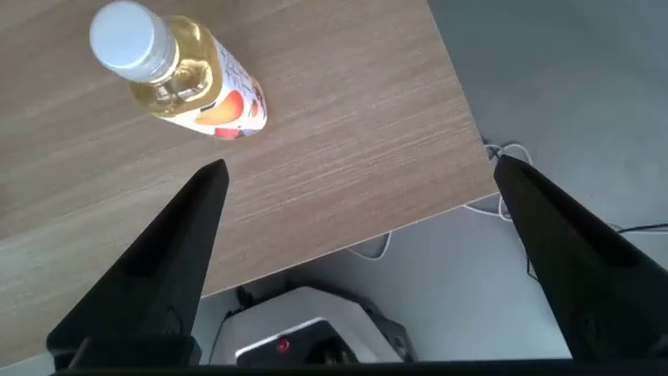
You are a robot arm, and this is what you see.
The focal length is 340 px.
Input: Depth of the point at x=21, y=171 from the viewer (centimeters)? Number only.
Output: 38.2
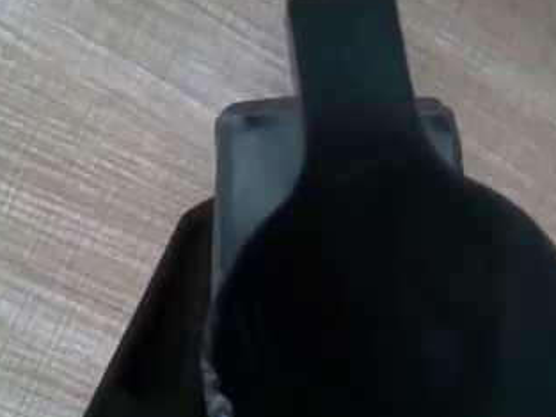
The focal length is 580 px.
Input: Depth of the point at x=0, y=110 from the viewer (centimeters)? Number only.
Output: 15.9
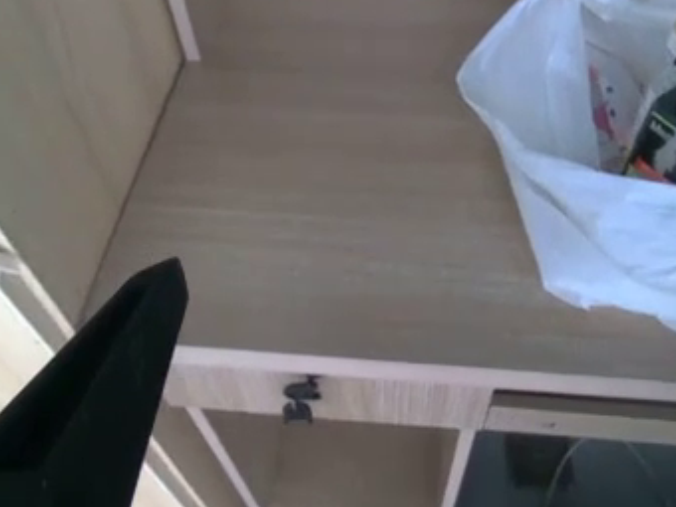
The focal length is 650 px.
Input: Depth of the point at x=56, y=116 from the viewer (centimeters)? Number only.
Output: 45.4
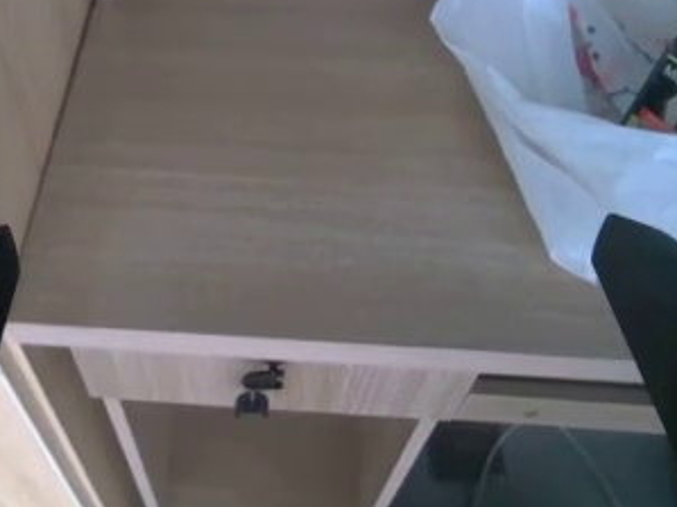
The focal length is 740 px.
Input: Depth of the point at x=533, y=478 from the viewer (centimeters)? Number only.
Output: 115.3
